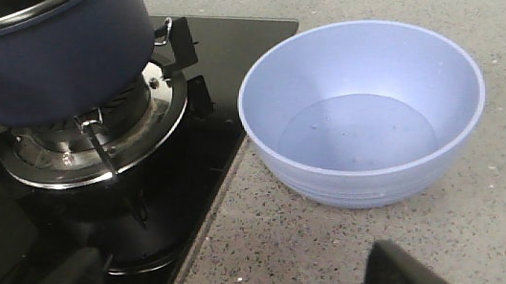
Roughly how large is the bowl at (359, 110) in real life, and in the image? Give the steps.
Physical size ≈ 13.8 cm
Edges: (239, 113), (481, 113)
Size in the image = 481 − 239 = 242 px
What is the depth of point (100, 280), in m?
0.111
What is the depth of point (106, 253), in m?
0.332
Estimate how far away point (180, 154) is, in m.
0.387
